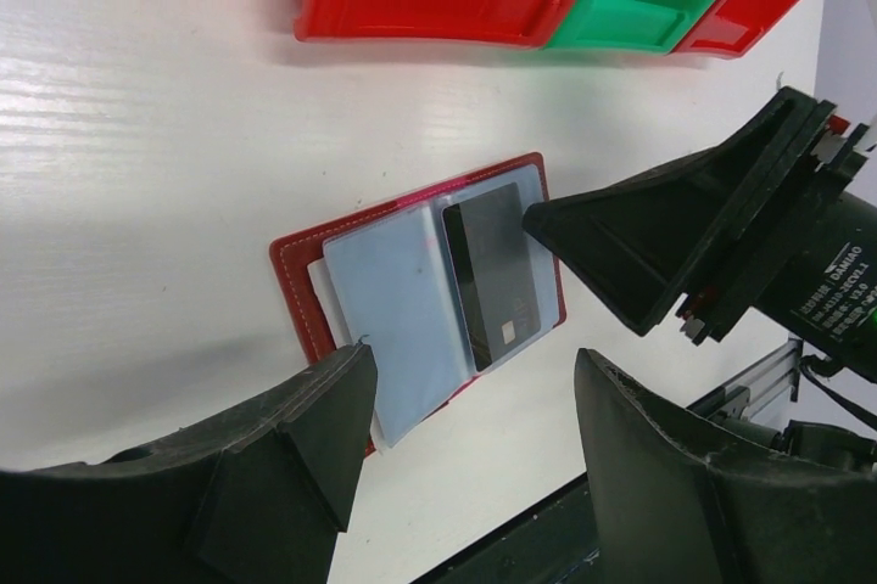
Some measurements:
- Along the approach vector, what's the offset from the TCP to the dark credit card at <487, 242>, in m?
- Roughly 0.107 metres.
